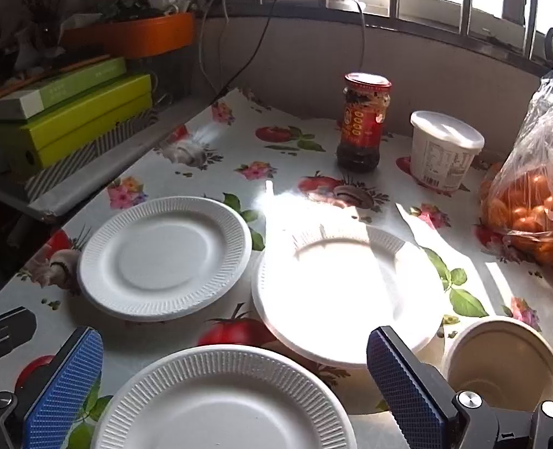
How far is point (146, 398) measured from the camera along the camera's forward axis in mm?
201

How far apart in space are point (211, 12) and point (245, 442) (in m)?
0.753

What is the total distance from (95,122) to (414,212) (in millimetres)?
505

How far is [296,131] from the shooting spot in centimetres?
58.1

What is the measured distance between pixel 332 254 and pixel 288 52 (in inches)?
18.48

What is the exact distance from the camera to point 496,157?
55.0 centimetres

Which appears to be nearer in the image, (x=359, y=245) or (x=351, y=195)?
(x=359, y=245)

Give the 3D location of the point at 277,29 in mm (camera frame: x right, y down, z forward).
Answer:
(14, -396, 594)

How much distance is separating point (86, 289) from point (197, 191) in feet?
0.647

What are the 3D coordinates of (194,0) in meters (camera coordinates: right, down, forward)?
(-0.158, -0.485, 0.582)

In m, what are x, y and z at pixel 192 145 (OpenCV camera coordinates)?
(-0.128, -0.123, 0.493)

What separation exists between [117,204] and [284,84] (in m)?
0.437

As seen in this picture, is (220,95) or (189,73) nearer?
(220,95)

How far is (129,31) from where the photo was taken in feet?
1.643

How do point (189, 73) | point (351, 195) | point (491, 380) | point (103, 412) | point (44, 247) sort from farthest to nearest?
point (189, 73) > point (351, 195) > point (44, 247) > point (491, 380) > point (103, 412)

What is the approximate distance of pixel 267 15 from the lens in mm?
588

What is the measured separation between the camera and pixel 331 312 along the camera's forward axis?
0.280 metres

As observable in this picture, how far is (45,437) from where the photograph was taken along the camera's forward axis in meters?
0.057

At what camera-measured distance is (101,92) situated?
48.4 cm

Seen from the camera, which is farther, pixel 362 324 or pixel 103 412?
pixel 362 324

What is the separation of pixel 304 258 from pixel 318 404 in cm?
15.3

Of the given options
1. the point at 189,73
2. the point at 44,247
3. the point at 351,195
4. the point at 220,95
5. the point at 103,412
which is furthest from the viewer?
the point at 189,73

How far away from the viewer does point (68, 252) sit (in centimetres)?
31.5
